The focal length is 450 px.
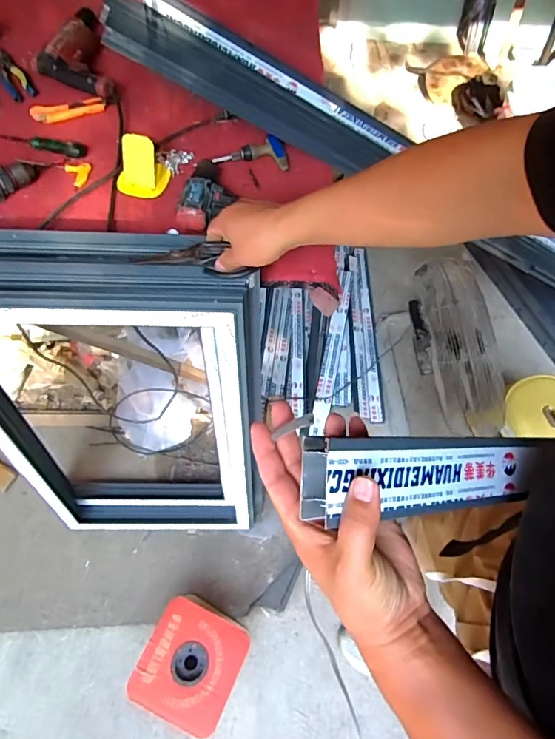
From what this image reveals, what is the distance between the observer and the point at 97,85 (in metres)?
0.900

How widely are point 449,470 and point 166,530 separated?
110.7 centimetres

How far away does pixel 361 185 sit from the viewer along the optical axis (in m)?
0.430

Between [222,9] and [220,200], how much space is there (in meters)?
0.789

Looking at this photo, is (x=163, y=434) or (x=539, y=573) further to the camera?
(x=163, y=434)

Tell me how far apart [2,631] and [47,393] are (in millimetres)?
678

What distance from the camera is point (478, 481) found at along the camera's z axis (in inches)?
16.22

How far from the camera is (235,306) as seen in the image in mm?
670

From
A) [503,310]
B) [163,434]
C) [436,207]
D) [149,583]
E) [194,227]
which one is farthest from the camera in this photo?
[503,310]

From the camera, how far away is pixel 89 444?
1465 mm

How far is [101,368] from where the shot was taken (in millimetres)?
1532

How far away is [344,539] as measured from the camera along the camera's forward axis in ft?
1.012

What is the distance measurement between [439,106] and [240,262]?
7.130ft

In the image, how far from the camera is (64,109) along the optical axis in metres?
0.916

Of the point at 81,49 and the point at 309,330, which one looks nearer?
the point at 81,49

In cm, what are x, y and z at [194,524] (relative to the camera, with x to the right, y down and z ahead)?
(-23.8, 44.6, 132.1)

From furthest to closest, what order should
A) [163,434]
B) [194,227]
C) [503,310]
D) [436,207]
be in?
[503,310] > [163,434] > [194,227] > [436,207]

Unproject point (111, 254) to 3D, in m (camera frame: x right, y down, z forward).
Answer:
(-0.259, -0.181, 0.704)

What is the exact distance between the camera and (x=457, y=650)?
330mm

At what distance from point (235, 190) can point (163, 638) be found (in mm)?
1036

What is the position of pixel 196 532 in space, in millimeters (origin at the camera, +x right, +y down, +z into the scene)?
(-232, 471, 1325)

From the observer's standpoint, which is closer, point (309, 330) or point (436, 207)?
point (436, 207)

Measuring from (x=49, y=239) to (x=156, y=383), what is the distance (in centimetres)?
75.7
